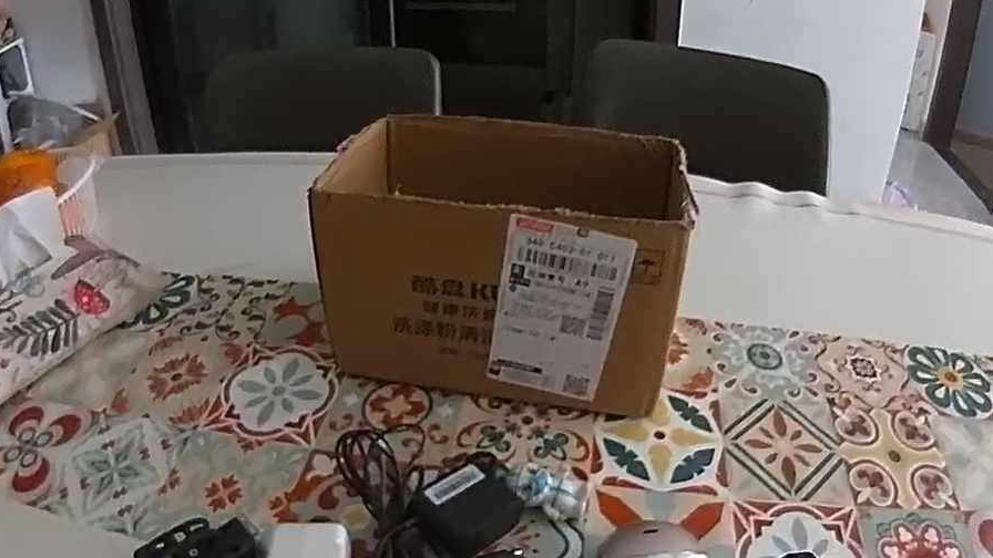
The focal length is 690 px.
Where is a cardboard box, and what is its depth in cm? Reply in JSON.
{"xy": [488, 258], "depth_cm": 40.1}
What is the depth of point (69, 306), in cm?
51.0
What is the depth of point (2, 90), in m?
1.569
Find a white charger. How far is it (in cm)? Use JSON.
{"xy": [309, 553], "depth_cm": 35.4}
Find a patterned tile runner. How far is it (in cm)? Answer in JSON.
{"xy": [968, 493], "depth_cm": 39.8}
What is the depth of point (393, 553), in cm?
36.8
